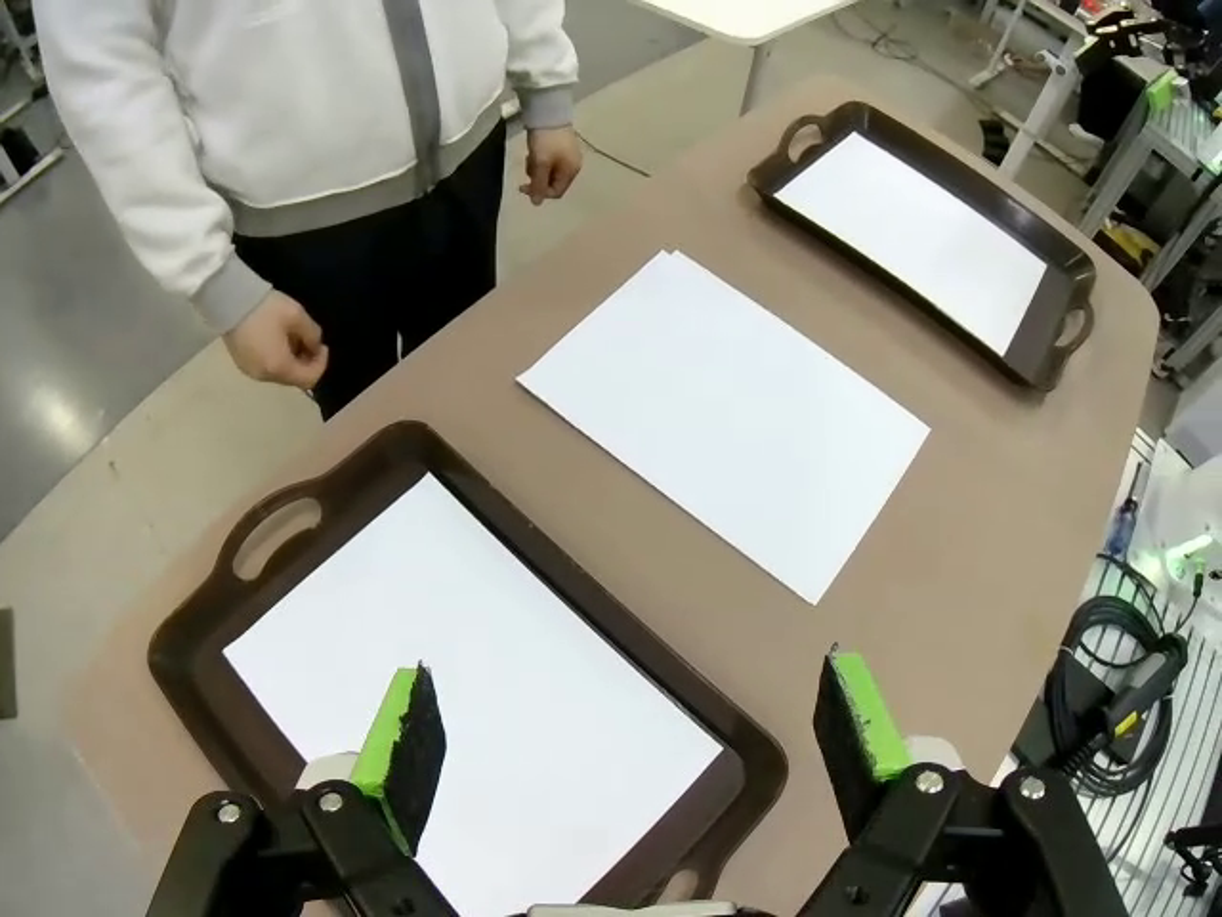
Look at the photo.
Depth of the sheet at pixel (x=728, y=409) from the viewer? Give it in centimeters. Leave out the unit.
57.2

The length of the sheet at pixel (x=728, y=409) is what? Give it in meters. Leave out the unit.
0.301

